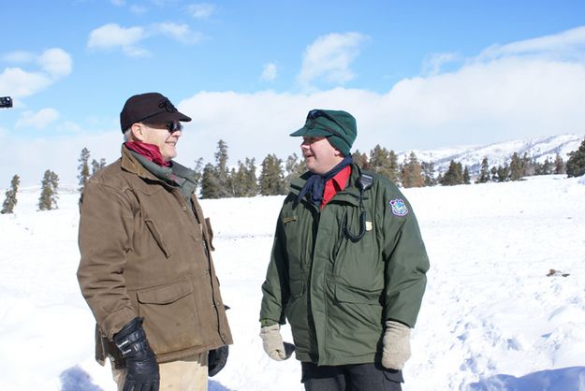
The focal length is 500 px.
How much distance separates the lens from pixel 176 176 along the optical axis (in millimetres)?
3297

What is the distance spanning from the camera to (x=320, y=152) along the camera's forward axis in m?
3.27

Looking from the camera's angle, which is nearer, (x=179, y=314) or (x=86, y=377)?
(x=179, y=314)

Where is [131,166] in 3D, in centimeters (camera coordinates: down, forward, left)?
(-17, 297, 95)

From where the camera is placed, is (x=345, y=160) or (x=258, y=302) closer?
(x=345, y=160)

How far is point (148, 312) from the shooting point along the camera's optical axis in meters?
2.86

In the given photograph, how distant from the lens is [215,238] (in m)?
19.1

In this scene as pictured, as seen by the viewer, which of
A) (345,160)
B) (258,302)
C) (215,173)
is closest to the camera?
(345,160)

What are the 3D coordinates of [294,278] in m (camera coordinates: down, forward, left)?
(0.54, 3.25, -0.01)

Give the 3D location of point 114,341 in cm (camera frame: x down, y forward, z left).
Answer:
(77, 265, 94)

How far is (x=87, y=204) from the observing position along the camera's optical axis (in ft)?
9.06

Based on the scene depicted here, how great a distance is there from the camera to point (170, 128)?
10.3 ft

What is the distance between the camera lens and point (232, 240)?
17.8 m

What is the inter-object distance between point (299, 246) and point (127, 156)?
3.92 ft

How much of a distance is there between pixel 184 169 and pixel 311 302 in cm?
121

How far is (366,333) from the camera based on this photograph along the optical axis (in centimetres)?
303

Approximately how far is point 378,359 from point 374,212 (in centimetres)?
89

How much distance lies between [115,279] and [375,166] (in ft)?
206

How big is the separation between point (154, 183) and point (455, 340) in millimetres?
4603

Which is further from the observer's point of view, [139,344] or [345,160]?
[345,160]

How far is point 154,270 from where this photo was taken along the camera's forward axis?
9.48 ft

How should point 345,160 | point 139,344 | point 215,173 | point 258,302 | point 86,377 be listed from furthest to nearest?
point 215,173
point 258,302
point 86,377
point 345,160
point 139,344

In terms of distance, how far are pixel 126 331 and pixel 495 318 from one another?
16.8 ft
